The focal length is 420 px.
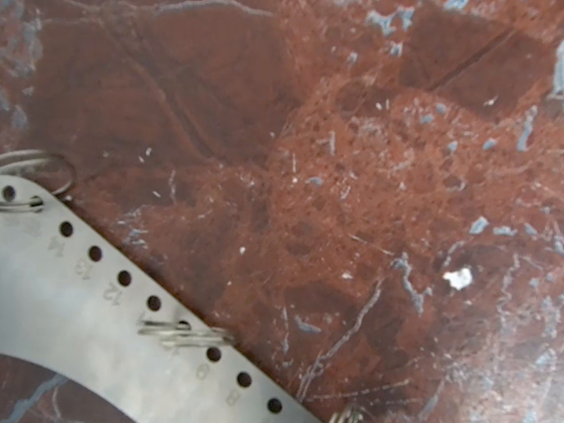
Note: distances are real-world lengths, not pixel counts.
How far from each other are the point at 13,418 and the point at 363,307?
10.5 centimetres

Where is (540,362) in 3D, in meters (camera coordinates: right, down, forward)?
(0.063, 0.034, 0.095)

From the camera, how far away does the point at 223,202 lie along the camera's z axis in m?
0.111

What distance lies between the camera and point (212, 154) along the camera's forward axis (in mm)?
111

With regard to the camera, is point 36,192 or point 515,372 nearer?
point 515,372

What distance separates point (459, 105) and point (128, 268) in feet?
0.304

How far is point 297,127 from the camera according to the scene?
0.352 ft

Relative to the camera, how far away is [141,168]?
0.115 meters

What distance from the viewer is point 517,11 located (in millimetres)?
98

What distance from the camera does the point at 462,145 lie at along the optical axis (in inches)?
3.91

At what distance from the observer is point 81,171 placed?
11.9 centimetres

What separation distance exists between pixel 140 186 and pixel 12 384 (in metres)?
0.066

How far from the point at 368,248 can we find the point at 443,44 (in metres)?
0.049

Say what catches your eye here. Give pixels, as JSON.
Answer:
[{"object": "keyring", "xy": [188, 336]}]

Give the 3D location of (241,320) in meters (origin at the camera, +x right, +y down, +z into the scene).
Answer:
(-0.010, 0.027, 0.109)

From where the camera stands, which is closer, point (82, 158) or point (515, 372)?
point (515, 372)

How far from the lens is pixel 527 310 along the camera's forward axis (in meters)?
0.095
